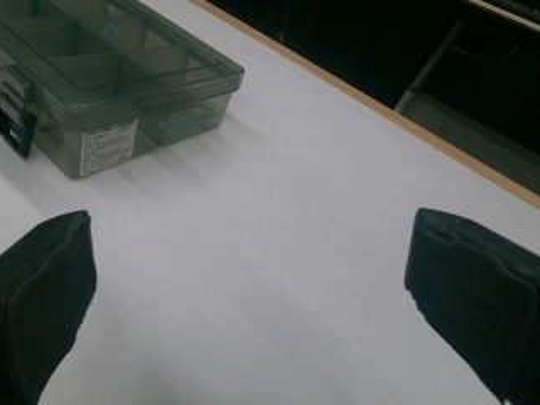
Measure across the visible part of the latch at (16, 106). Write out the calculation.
True size ≈ 3.9 cm
Edge pixels: (14, 148), (19, 71)
Size in the image = √((19 − 14)² + (148 − 71)²) = 77 px
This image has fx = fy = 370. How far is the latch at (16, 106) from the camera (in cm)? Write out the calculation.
Distance = focal length × true size / size in the image = 370 × 3.9 / 77 = 18.7 cm
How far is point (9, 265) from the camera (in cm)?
6.6
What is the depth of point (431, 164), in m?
0.345
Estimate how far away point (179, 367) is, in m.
0.142
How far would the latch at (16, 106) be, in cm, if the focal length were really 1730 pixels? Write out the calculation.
Distance = focal length × true size / size in the image = 1730 × 3.9 / 77 = 87.6 cm
